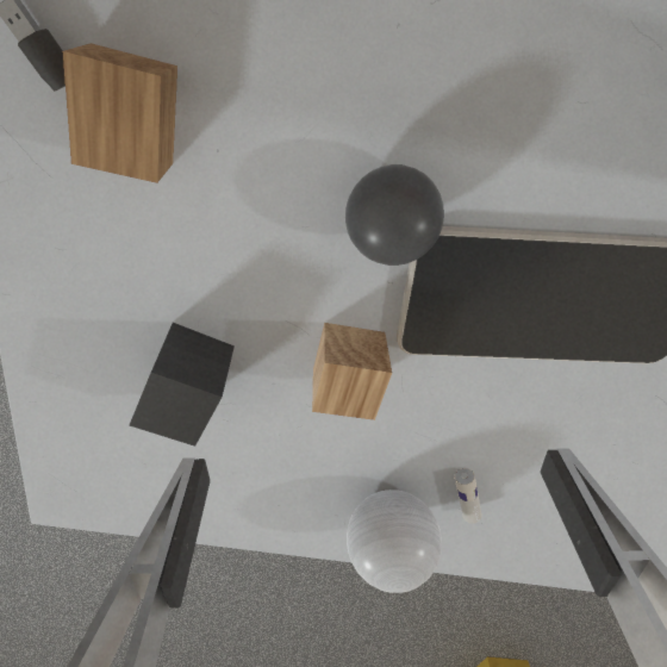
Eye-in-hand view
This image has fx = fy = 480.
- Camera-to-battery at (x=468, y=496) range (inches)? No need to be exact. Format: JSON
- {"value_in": 14}
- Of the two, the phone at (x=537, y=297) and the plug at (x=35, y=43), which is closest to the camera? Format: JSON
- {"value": "plug"}
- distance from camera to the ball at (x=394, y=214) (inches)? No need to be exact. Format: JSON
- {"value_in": 7}
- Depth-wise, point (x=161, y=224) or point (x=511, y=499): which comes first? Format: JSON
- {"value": "point (x=161, y=224)"}
